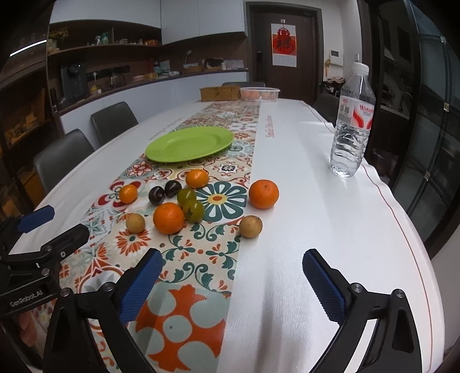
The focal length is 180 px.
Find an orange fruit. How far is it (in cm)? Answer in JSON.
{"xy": [264, 193], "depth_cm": 22.3}
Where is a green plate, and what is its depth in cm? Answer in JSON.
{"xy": [187, 144], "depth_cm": 42.7}
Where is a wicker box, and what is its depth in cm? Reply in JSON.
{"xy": [227, 92], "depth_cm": 98.4}
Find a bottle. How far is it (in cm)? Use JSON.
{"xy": [353, 123], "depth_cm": 22.7}
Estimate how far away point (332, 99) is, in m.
0.648
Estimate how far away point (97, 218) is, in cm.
23.7
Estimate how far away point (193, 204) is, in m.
0.216
